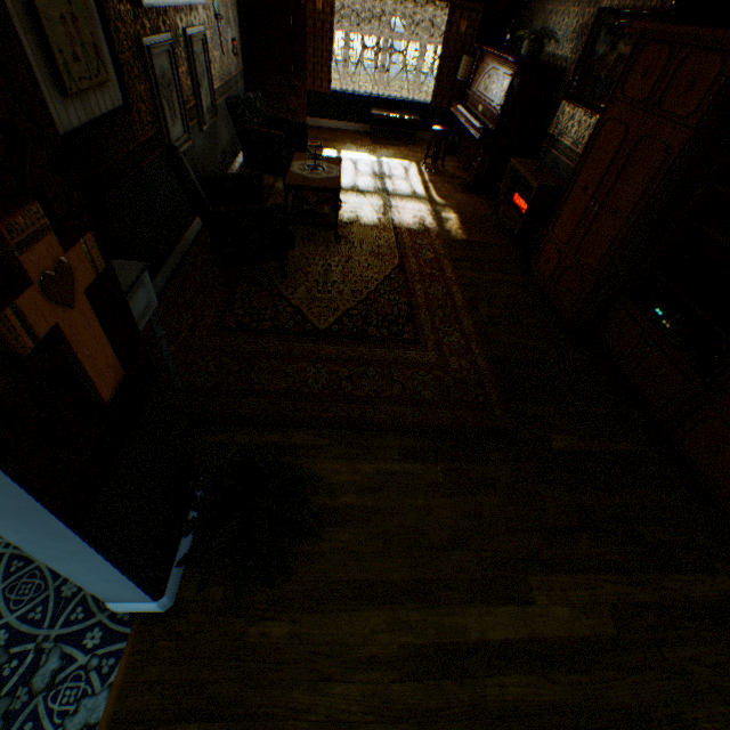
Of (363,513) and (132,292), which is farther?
(363,513)

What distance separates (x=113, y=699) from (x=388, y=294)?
381 cm

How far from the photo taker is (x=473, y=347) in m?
3.80

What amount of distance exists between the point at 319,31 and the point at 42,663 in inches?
426

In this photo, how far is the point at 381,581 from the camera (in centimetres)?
220

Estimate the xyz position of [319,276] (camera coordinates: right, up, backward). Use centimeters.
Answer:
(-54, 107, -440)

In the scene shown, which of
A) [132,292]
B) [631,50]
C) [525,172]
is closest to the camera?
[132,292]

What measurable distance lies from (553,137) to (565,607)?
250 inches

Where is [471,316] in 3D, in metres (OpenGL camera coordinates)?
(1.22, 0.56, -4.18)

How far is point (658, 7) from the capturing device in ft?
12.9

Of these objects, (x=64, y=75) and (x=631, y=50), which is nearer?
(x=64, y=75)

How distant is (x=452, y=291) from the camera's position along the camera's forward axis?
4.52 meters

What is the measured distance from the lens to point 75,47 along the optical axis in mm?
2322

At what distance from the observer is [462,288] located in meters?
4.66

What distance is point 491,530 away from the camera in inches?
98.3

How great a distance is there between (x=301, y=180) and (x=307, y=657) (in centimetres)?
473

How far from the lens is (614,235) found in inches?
141

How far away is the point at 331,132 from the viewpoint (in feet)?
29.9

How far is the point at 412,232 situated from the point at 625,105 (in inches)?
109

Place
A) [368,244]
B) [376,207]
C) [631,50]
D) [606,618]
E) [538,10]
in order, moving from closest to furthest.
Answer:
[606,618], [631,50], [368,244], [376,207], [538,10]

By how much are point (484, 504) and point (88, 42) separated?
416 centimetres

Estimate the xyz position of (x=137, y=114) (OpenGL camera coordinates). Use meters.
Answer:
(-2.04, 2.25, -3.27)

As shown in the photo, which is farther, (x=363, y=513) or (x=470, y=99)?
(x=470, y=99)
